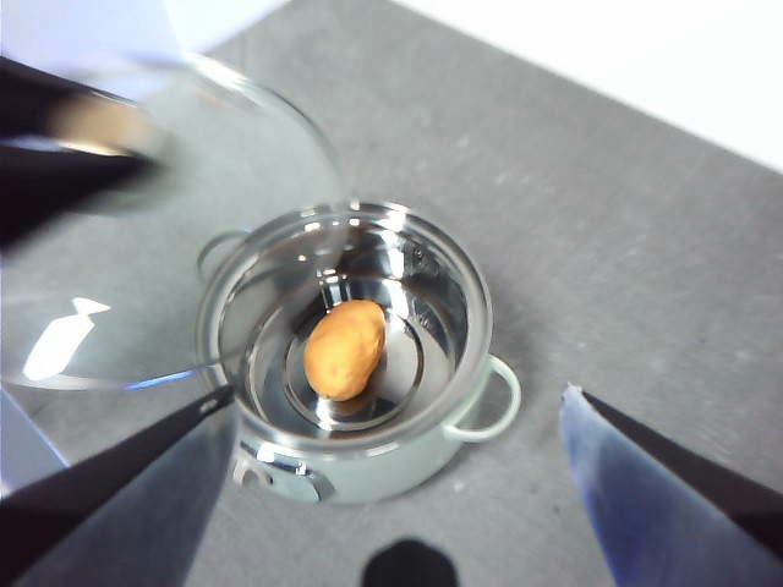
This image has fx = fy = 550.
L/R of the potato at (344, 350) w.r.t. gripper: Left.
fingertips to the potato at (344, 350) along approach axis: 12in.
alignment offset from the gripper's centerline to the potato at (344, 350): Left by 2in, down by 5in.
